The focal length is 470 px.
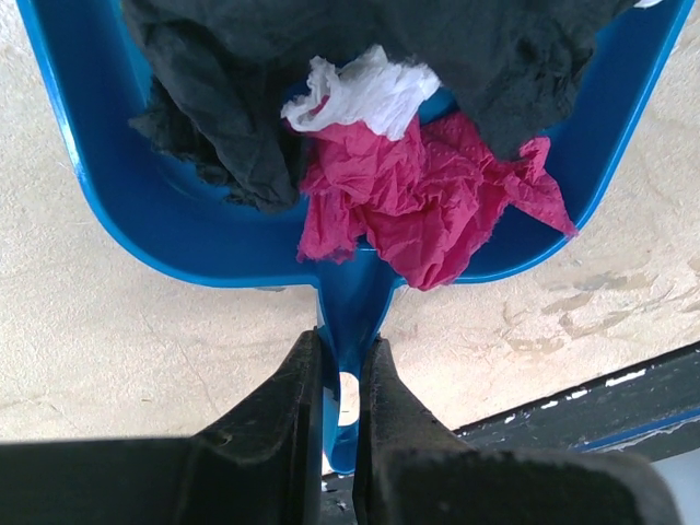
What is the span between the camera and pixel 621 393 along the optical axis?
0.220m

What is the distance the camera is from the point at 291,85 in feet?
0.299

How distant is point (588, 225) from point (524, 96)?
2.98 inches

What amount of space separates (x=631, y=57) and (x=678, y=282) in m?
0.112

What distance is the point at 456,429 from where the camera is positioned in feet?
0.773

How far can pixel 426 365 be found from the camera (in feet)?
0.633

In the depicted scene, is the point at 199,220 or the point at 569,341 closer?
the point at 199,220

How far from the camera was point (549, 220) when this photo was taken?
0.364 ft

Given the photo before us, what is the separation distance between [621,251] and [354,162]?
0.111 m

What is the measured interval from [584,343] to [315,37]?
171mm

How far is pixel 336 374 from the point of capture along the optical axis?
128 millimetres

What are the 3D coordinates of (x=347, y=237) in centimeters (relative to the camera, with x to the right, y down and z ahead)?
(-0.1, -0.6, 11.0)

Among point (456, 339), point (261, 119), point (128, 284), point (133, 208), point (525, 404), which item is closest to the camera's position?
point (261, 119)

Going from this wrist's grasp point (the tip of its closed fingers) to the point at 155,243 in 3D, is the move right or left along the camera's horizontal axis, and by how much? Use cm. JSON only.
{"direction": "left", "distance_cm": 4.3}

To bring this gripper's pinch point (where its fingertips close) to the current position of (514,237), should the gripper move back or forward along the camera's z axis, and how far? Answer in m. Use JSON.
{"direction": "back", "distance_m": 0.027}

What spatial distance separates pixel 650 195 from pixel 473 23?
0.325ft

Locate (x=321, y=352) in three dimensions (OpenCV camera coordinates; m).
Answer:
(-0.008, 0.024, 0.126)

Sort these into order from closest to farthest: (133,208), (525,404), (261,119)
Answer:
(261,119) → (133,208) → (525,404)

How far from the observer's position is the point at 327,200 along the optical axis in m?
0.109

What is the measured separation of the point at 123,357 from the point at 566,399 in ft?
0.637

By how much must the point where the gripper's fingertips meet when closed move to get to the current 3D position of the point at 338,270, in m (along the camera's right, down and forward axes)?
(-0.001, -0.023, -0.024)

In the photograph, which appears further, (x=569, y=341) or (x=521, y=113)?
(x=569, y=341)

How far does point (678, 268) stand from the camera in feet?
0.544

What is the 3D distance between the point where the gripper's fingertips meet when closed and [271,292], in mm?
29

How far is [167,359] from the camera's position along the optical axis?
0.173 m

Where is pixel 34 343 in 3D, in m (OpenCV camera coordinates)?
(-0.106, 0.027, 0.160)

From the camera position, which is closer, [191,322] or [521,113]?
[521,113]
